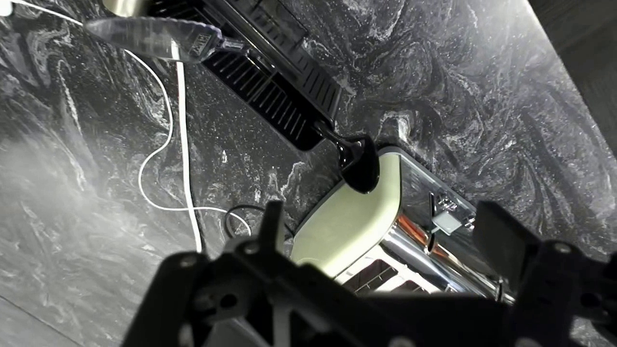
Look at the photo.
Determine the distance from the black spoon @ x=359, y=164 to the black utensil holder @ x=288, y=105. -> ~0.10m
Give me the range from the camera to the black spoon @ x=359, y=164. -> Around 0.39m.
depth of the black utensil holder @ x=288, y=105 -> Depth: 0.40m.
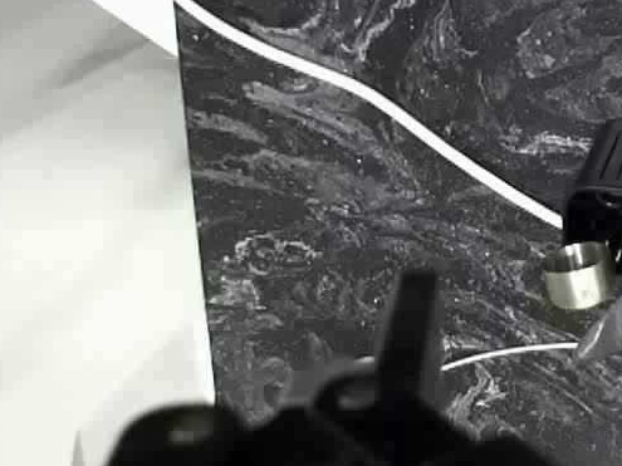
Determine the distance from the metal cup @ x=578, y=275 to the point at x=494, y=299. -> ~0.22m
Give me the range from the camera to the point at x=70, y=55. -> Around 1.19m.
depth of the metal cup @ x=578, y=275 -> Depth: 0.48m.
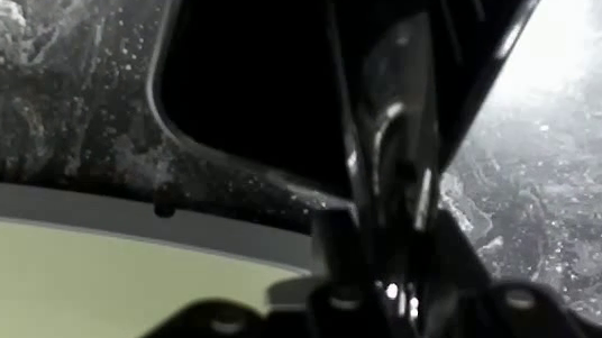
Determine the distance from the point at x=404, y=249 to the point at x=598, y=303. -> ~0.21m
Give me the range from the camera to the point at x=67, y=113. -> Around 0.29m.
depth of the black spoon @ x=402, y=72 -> Depth: 0.16m.
